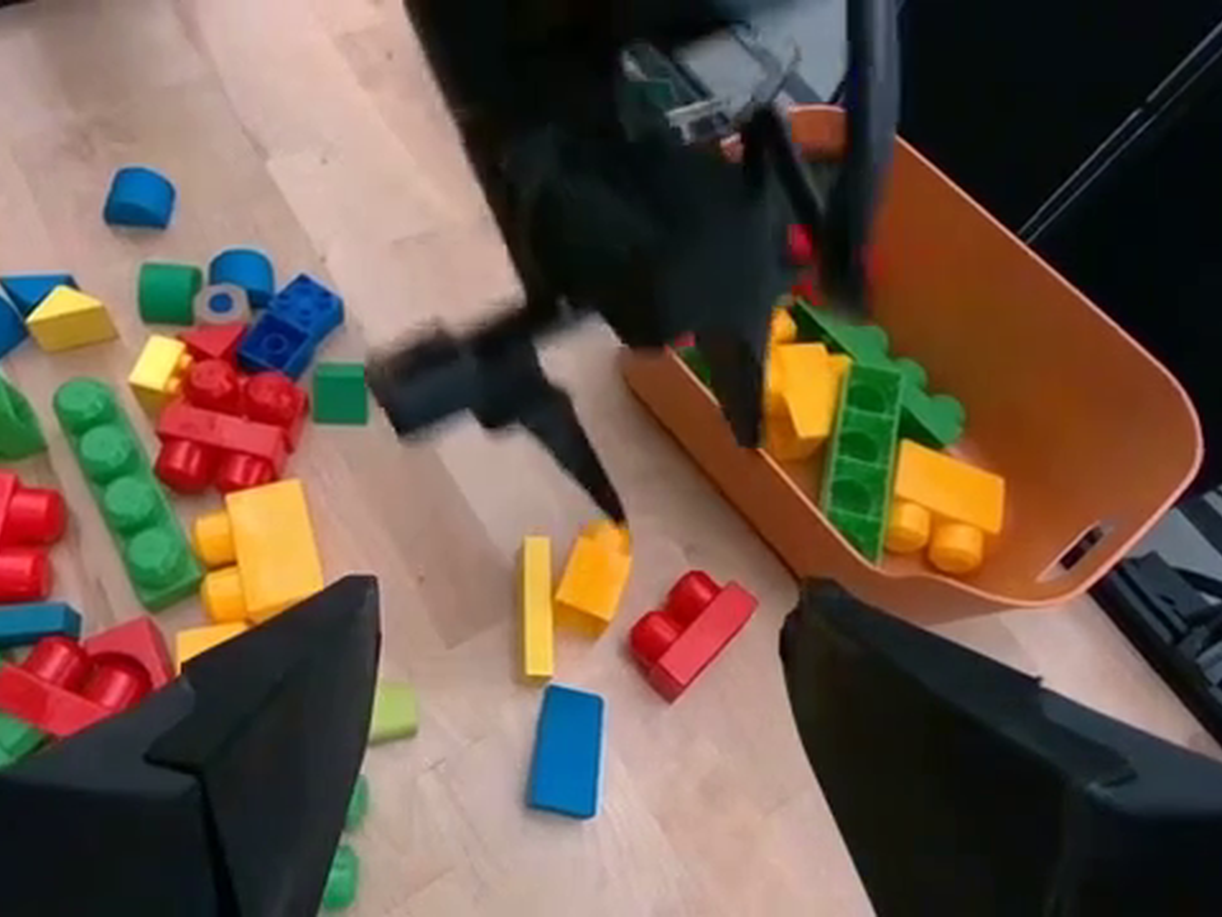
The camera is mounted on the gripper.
How long is the blue block seen at [566, 765] physically? Answer in cm.
5.6 centimeters.
How far is the orange tub from where the picture was taken? Answer in cm.
42.7 centimeters.
Tell me the distance from the viewpoint to the blue block seen at [566, 765]. Answer in cm.
38.5 centimeters.
Let me check the distance from the blue block seen at [566, 765] to the orange tub seen at [1080, 429]. Answer in cm.
31.8 centimeters.
Would the blue block seen at [566, 765] make it through a 2 centimeters-wide passage?
No.
